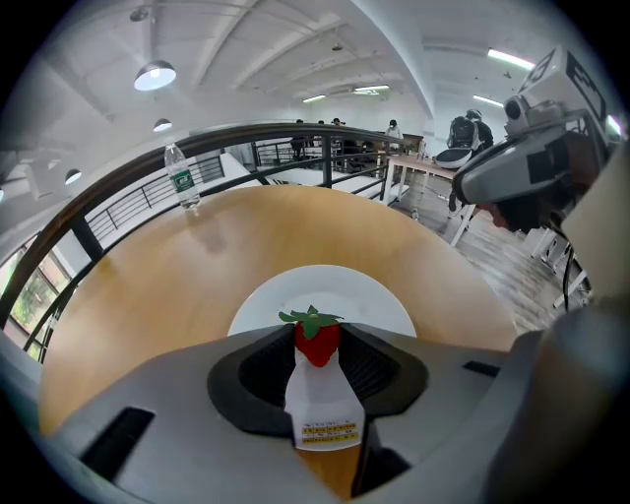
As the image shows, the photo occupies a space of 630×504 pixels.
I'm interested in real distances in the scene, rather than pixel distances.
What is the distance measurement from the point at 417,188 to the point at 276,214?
149.65 inches

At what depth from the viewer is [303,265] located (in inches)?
7.09

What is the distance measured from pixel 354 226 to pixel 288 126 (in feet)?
2.533

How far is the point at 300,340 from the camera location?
0.096 metres

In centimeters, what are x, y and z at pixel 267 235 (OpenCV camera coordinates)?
(-7.8, -2.5, 23.6)

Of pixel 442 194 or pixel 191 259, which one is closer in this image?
pixel 191 259

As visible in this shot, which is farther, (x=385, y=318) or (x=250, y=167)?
(x=250, y=167)

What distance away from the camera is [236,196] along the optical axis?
1.383 ft

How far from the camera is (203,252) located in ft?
0.698

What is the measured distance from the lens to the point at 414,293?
137mm

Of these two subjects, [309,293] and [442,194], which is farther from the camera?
[442,194]

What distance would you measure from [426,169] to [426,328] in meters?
1.609

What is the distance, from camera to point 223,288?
157 millimetres

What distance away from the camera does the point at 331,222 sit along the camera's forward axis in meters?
0.255

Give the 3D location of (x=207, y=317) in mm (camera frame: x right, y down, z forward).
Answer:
(-113, 70, 128)

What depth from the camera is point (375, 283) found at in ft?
0.456

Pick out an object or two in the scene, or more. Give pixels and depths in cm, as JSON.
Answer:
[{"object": "toy strawberry", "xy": [318, 341], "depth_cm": 9.6}]

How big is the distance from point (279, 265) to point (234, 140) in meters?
0.666
